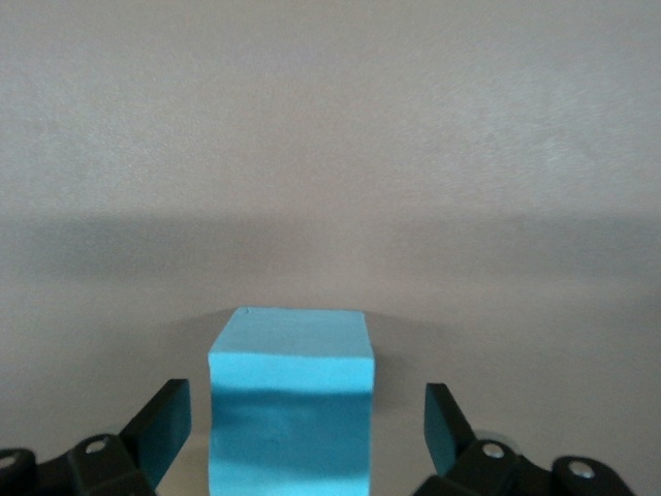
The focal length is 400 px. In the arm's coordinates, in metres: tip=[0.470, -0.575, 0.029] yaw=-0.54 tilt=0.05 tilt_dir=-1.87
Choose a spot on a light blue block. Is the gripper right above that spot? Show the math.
Light blue block: pixel (292, 371)
Spot straight below the gripper: (308, 403)
Gap right in the picture ≈ -0.003 m
Gap up in the picture ≈ 0.027 m
Picture right, in the arm's axes = (cos(yaw), sin(yaw)) = (cos(-0.54), sin(-0.54)) = (0.858, -0.514)
Picture up, in the arm's axes = (-sin(yaw), cos(yaw)) = (0.514, 0.858)
Move = gap right · picture right + gap up · picture up = -0.003 · (0.858, -0.514) + 0.027 · (0.514, 0.858) = (0.011, 0.025) m
New position = tip + move = (0.470, -0.575) + (0.011, 0.025) = (0.481, -0.550) m
Distance to move = √(0.011² + 0.025²) = 0.027 m
Lined up (within 0.02 m)? 0.027 ≥ 0.02, so no
